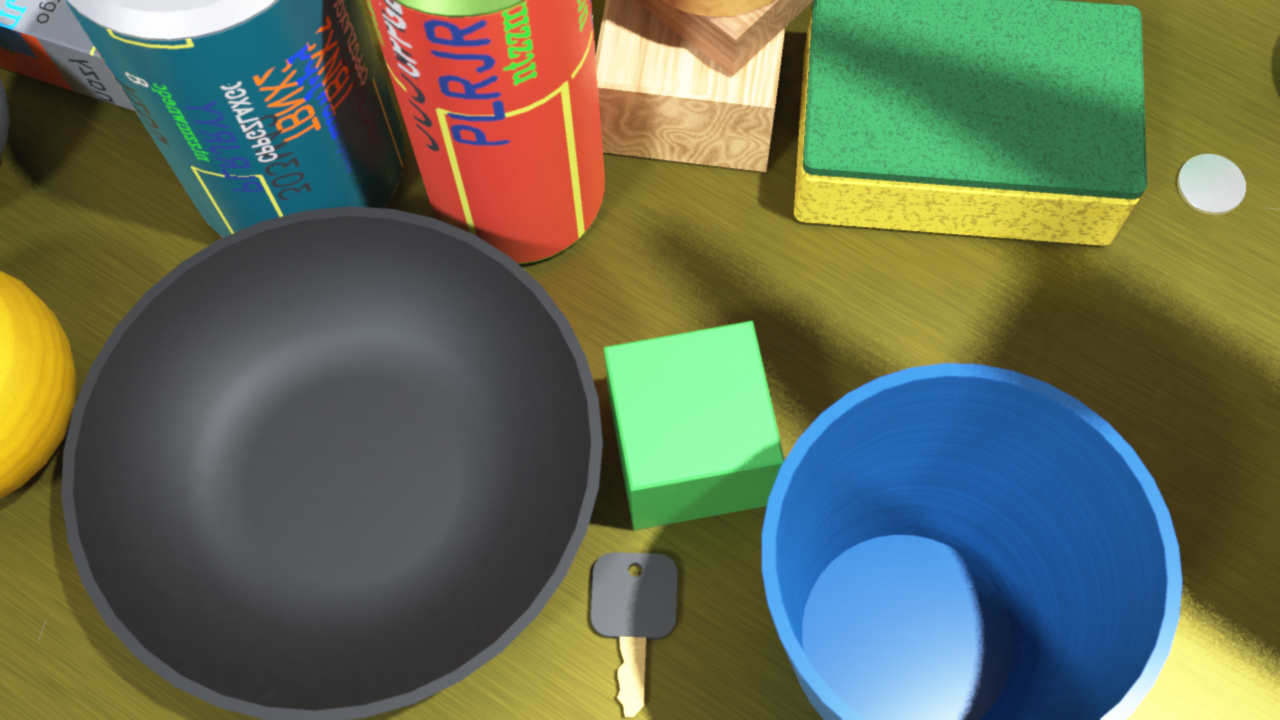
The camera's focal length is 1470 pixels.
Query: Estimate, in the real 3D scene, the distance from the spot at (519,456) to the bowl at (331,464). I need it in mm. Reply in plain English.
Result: Approximately 54 mm.
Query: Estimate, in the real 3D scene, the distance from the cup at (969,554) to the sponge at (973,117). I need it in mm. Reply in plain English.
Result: Approximately 122 mm.
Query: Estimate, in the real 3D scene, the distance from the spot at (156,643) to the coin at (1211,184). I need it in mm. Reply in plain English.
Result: Approximately 328 mm.
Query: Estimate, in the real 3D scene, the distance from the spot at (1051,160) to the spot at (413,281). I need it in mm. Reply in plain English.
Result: Approximately 182 mm.
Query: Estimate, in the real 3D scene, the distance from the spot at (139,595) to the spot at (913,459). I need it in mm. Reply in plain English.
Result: Approximately 201 mm.
